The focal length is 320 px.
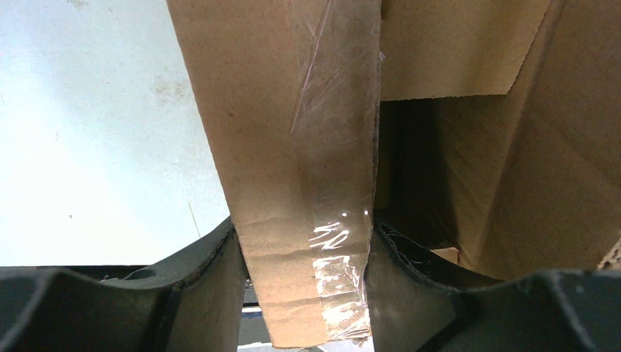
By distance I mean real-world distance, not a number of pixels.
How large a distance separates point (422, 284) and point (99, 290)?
0.06 meters

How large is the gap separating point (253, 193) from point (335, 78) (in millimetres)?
42

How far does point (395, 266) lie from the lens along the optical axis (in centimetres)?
8.7

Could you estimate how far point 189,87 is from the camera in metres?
0.21

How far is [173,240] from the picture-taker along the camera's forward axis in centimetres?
27.5

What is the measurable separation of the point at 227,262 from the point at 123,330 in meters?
0.05

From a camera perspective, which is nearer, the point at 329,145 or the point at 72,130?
the point at 329,145

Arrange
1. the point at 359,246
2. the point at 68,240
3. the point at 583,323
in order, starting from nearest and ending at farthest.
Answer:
the point at 583,323, the point at 359,246, the point at 68,240

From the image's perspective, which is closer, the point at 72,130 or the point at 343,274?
the point at 343,274

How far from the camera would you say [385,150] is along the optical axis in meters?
0.23

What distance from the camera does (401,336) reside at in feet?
0.27

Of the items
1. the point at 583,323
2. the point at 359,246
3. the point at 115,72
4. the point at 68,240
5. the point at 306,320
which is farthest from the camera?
the point at 68,240

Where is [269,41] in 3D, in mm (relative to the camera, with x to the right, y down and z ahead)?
(-10, -31, 72)

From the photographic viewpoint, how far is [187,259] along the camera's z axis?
0.278 feet

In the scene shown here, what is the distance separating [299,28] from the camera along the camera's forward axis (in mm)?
71

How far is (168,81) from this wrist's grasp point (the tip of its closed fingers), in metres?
0.13

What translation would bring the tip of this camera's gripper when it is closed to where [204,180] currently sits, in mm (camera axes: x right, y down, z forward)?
(-83, -15, 100)

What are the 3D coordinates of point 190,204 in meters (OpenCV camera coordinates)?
(-0.101, 0.023, 0.259)

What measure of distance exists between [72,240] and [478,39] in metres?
0.30

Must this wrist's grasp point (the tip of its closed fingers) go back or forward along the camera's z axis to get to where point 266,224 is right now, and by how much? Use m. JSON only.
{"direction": "back", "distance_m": 0.045}

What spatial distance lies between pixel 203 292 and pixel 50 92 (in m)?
0.19

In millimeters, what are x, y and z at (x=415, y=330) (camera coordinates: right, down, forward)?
(23, 35, 71)

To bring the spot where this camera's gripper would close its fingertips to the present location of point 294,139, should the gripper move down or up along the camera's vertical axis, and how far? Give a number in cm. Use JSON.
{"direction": "up", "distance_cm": 2.8}

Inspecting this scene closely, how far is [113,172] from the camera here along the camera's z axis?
0.23 m

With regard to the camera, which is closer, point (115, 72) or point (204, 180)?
point (115, 72)

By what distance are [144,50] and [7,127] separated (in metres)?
0.10

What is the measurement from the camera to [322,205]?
0.10 metres
